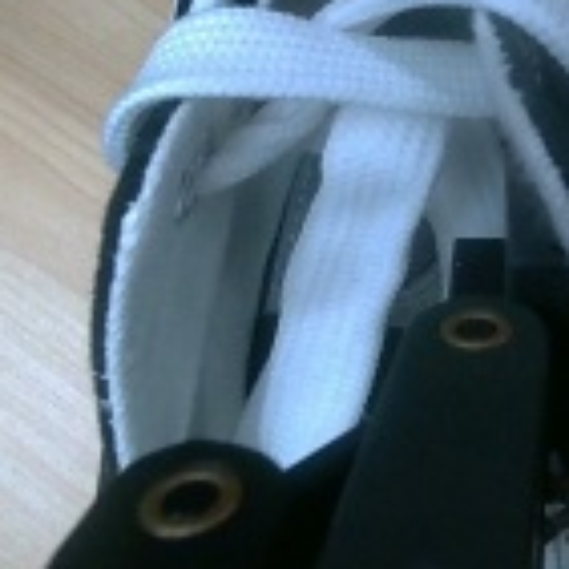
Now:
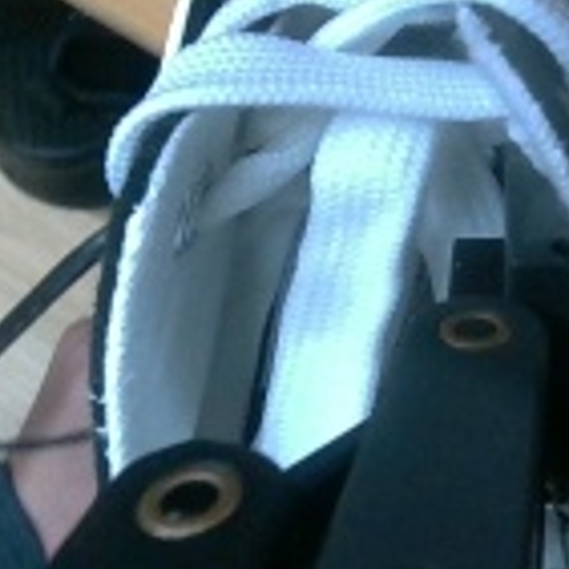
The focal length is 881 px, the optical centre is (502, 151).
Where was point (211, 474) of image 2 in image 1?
on the gripper
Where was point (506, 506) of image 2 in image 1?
on the gripper
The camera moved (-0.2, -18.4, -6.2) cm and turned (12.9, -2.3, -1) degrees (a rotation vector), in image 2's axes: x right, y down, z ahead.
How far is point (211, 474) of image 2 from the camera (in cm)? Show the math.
In image 1: it moves with the camera, so can't triangulate
Estimated depth ≈ 6.0 cm
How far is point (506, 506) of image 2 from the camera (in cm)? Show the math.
In image 1: it moves with the camera, so can't triangulate
Estimated depth ≈ 5.5 cm
